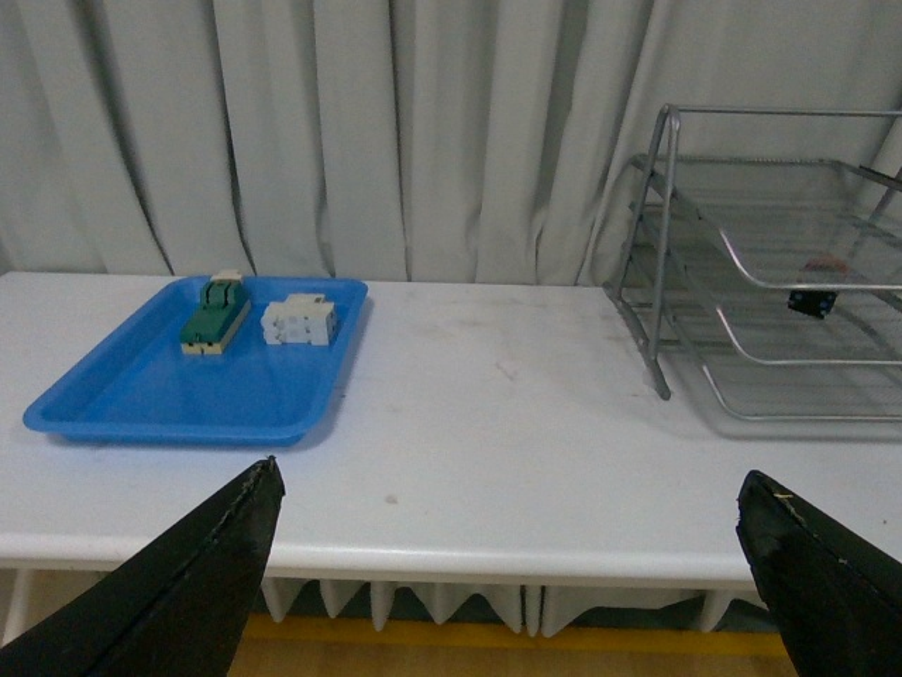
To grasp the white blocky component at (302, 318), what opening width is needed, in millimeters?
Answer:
83 mm
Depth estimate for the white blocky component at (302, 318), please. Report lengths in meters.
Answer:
0.636 m
